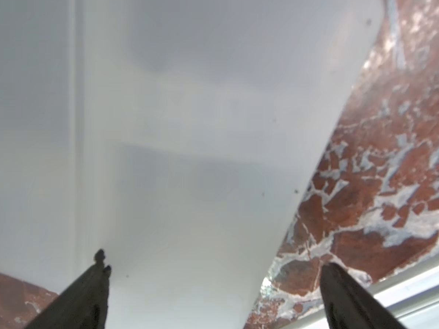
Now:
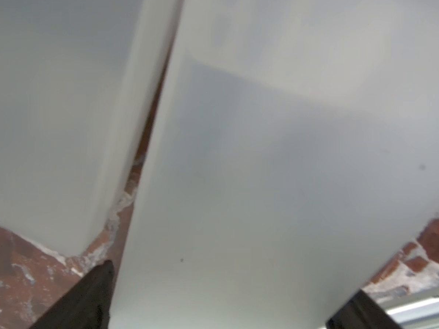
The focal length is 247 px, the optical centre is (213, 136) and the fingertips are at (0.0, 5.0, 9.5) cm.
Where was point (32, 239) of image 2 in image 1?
[37, 283]
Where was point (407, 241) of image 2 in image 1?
[324, 253]
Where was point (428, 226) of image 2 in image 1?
[334, 239]
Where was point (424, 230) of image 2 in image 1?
[332, 243]
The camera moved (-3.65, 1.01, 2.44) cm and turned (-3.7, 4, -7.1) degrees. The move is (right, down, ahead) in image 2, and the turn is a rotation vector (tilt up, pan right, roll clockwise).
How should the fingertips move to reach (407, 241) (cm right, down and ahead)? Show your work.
In image 1: (324, 253)
Lens distortion: small
With the camera's turn undone = (324, 253) rotated by (3.7, -4, 7.1) degrees = (288, 242)
Parallax in x = 288 - 407 = -119 px
Pixels from centre = 288 - 213 = 75 px
Depth = (focal length * move right - pixels from centre * move ahead) / parallax = (247 * (-3.65) - 75 * 2.44) / (-119) = (-901.55 - 183) / (-119) = -1084.55 / (-119) = 9.1 cm
Right of the camera: about 7.1 cm
Down from the camera: about 3.6 cm
From the fingertips = (right, down, depth) - fingertips = (7.1, 3.6, 9.1) - (0.0, 5.0, 9.5) = (7.1, -1.4, -0.4) cm
Between the fingers? no
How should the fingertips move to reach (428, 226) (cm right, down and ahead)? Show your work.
In image 1: (334, 239)
Lens distortion: small
With the camera's turn undone = (334, 239) rotated by (3.7, -4, 7.1) degrees = (299, 230)
Parallax in x = 299 - 428 = -129 px
Pixels from centre = 299 - 213 = 86 px
Depth = (focal length * move right - pixels from centre * move ahead) / parallax = (247 * (-3.65) - 86 * 2.44) / (-129) = (-901.55 - 209.84) / (-129) = -1111.39 / (-129) = 8.6 cm
Right of the camera: about 7.5 cm
Down from the camera: about 2.9 cm
From the fingertips = (right, down, depth) - fingertips = (7.5, 2.9, 8.6) - (0.0, 5.0, 9.5) = (7.5, -2.1, -0.9) cm
Between the fingers? no
